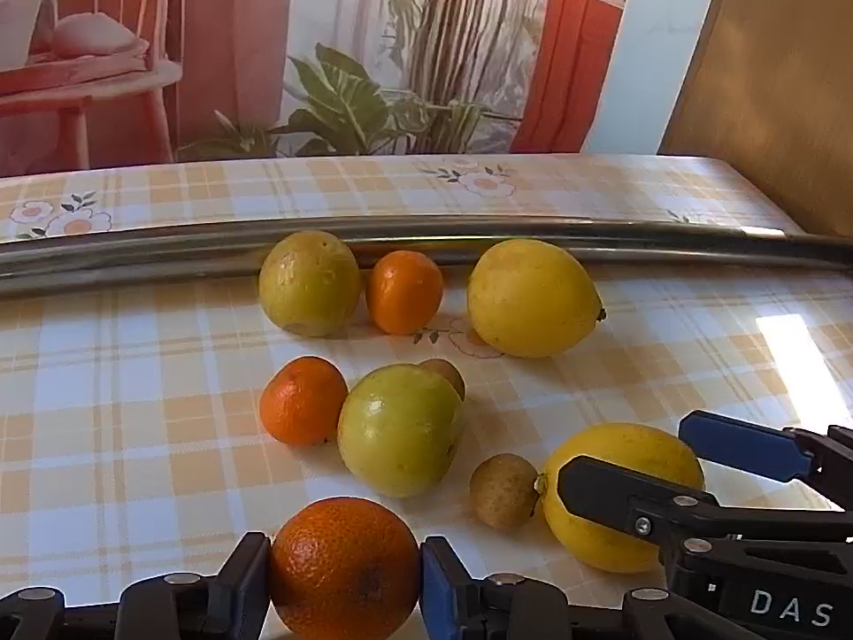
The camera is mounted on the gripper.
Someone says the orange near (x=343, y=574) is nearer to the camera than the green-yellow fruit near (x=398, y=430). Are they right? yes
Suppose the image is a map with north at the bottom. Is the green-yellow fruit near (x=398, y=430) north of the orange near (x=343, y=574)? no
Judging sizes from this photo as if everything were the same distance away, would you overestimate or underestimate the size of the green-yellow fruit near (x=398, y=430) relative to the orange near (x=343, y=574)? underestimate
